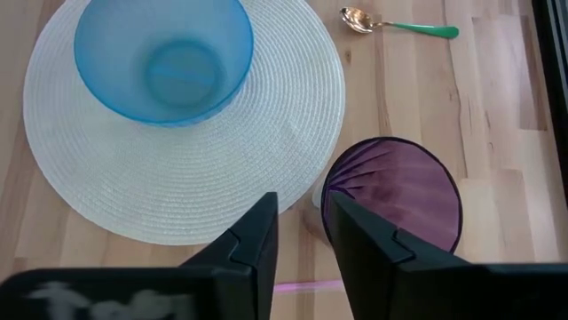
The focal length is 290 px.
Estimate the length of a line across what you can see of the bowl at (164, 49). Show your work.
Physical size ≈ 16.3 cm
Edge pixels: (75, 63), (250, 63)
Size in the image = 250 - 75 = 175 px
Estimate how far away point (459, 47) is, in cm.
39.1
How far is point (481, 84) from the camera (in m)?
0.381
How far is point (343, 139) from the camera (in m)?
0.348
